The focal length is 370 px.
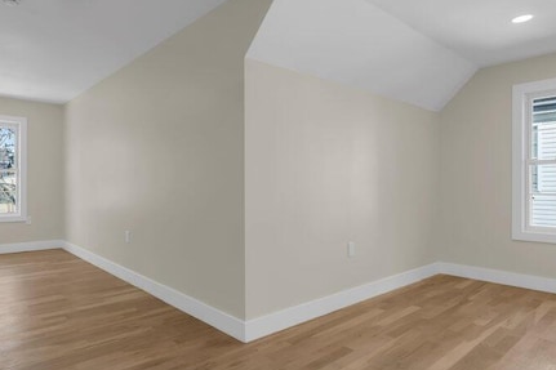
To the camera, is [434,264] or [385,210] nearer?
[385,210]

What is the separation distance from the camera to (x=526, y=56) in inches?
165

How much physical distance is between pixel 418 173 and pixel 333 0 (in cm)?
249

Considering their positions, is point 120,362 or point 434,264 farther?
point 434,264

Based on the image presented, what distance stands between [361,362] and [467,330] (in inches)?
42.8

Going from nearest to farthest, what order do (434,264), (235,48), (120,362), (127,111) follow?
(120,362), (235,48), (127,111), (434,264)

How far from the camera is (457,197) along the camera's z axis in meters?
4.74

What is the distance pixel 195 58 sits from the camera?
298cm

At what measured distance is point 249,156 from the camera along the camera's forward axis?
8.55ft

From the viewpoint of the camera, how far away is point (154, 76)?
3.48 m

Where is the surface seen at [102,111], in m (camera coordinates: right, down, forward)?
(-2.24, -0.94, 4.46)

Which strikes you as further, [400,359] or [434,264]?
[434,264]

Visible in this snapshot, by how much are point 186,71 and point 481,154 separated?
351 cm

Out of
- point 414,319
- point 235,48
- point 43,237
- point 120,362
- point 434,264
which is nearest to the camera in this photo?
point 120,362

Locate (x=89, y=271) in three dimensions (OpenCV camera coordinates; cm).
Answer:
(-233, 107, 430)

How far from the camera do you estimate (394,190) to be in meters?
4.09

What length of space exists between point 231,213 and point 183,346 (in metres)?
0.96

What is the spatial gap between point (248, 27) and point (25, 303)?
302 centimetres

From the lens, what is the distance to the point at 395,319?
311 cm

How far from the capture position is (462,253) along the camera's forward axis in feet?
15.4

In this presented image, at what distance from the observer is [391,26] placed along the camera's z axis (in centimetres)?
318

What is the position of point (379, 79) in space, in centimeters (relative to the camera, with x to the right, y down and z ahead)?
(96, -102, 371)

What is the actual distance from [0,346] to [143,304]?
3.76 feet
